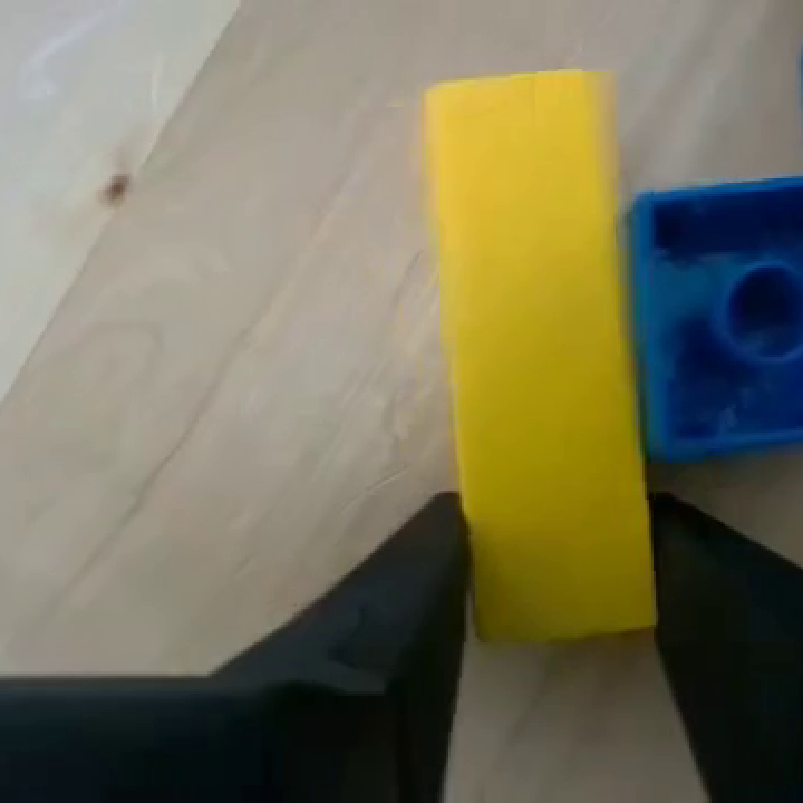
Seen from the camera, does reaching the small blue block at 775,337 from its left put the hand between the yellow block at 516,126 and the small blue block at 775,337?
Yes

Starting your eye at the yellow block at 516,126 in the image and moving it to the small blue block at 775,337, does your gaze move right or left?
Right

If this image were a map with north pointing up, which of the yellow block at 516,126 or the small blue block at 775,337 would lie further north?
The yellow block

